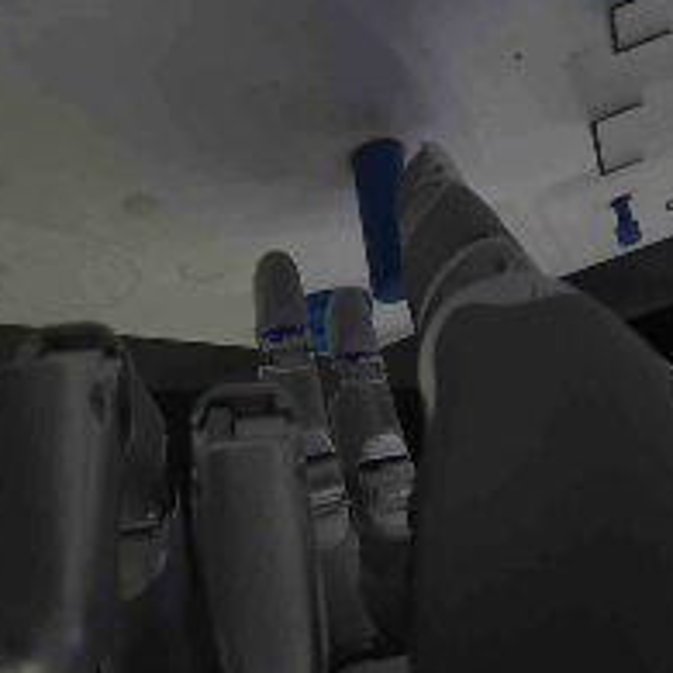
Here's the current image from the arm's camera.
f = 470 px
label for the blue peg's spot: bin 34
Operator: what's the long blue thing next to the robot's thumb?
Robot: it looks like a plain blue cylinder, maybe a peg or rod.
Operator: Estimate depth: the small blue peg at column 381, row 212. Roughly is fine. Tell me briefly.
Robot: Maybe 13 centimetres.
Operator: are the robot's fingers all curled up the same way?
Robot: no, some are stretched out toward the surface while the ones on the left look bent.
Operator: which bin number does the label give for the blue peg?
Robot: the label says bin 34.
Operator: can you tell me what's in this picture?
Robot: a dim wrist-camera view of a grey robot hand reaching over a pale surface with a few blue objects and some dark outlines on it.
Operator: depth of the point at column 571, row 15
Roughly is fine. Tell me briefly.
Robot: About 11 centimetres.
